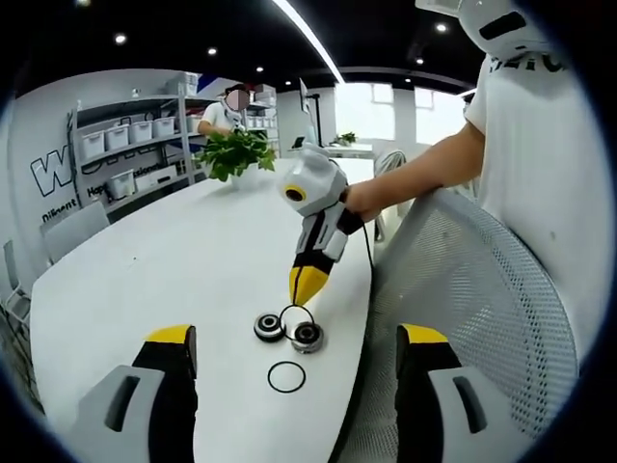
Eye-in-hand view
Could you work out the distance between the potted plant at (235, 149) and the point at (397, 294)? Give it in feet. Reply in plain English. Best guess: 2.8 ft.
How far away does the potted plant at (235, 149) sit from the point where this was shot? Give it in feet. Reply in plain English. It's about 2.7 ft away.
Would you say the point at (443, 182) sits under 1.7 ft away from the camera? Yes.
